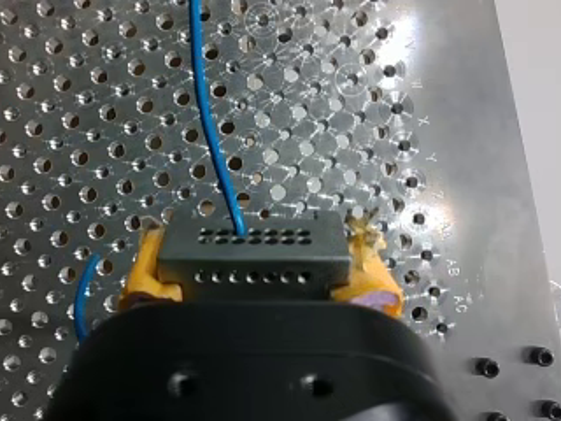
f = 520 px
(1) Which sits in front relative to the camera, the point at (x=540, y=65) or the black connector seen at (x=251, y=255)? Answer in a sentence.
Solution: Of the point at (x=540, y=65) and the black connector seen at (x=251, y=255), the lower depth value goes to the black connector seen at (x=251, y=255).
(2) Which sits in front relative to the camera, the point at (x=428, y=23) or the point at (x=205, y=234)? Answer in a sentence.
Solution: Of the point at (x=428, y=23) and the point at (x=205, y=234), the lower depth value goes to the point at (x=205, y=234).
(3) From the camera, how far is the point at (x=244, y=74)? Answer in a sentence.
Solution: The point at (x=244, y=74) lies at roughly 278 mm from the camera.
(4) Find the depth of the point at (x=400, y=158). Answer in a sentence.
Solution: The point at (x=400, y=158) appears at a camera distance of 283 mm.
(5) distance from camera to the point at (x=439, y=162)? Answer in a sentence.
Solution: The distance between the lens and the point at (x=439, y=162) is 284 mm.
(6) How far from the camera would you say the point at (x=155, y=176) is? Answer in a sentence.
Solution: Seen from the camera, the point at (x=155, y=176) lies at a depth of 277 mm.
